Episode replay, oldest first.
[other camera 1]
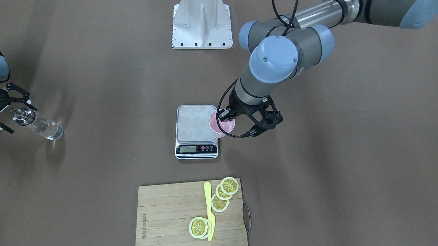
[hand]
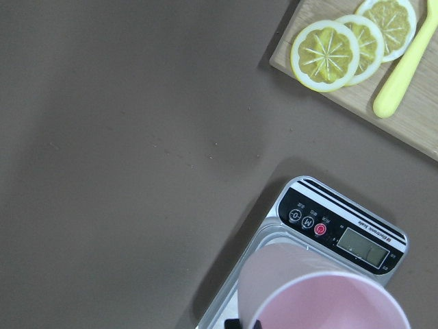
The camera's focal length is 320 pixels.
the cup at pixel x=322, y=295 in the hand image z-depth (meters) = 0.208
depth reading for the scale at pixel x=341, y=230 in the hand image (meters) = 0.306
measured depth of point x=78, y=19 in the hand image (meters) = 0.270
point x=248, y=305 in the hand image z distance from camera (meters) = 0.168
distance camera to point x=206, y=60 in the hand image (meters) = 0.286
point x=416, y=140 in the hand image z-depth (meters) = 0.302
